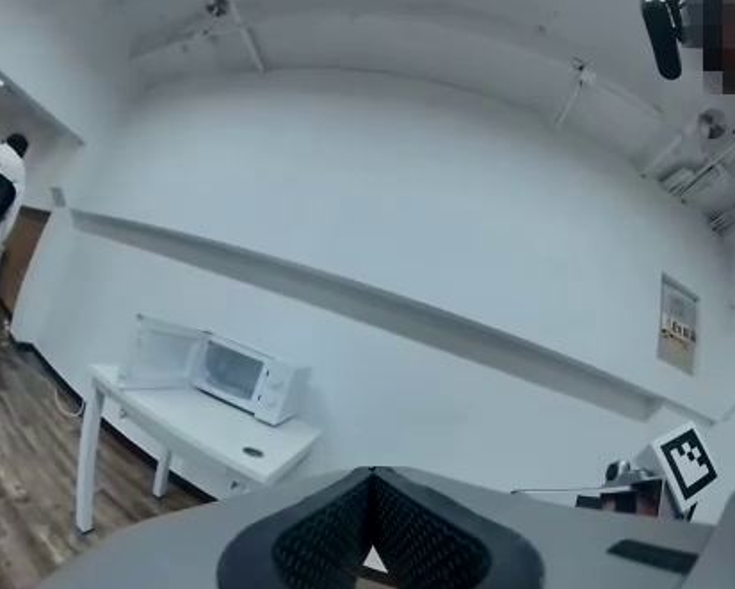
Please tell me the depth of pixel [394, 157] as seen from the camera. The distance between the lens and pixel [394, 157] is 155 cm.
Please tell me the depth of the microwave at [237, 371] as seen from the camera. The distance between the lens and the microwave at [237, 371] is 130 cm.
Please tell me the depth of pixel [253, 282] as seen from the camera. The distance between the lens and pixel [253, 282] is 155 cm.
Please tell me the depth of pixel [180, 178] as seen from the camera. The distance between the lens and pixel [180, 178] is 170 cm.
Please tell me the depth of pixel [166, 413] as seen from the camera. The distance between the lens and pixel [166, 413] is 67 cm.
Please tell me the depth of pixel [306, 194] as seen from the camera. The distance between the lens and pixel [306, 194] is 152 cm.
